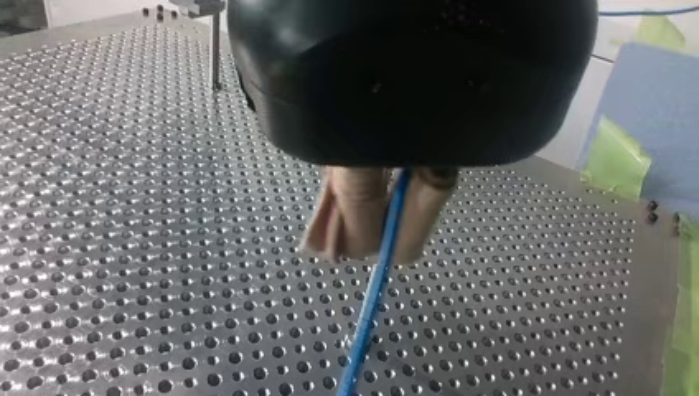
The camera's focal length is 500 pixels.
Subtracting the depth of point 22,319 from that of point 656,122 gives 17.0 inches.
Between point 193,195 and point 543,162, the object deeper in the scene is point 543,162.
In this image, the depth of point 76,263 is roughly 14.4 inches.
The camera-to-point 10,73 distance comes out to 22.1 inches.
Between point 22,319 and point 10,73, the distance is 14.6 inches.
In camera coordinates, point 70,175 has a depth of 17.4 inches.
